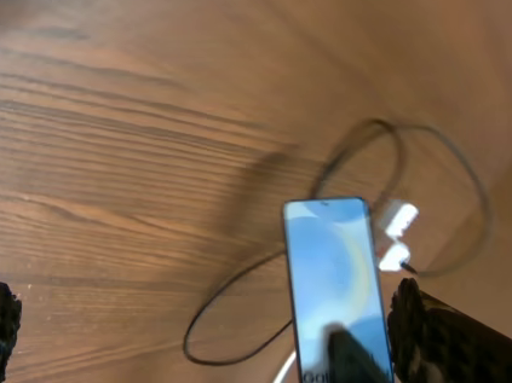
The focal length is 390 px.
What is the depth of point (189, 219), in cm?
40.0
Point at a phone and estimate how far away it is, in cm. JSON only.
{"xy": [343, 346], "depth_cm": 31.3}
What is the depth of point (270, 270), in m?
0.536
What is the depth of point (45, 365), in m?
0.386
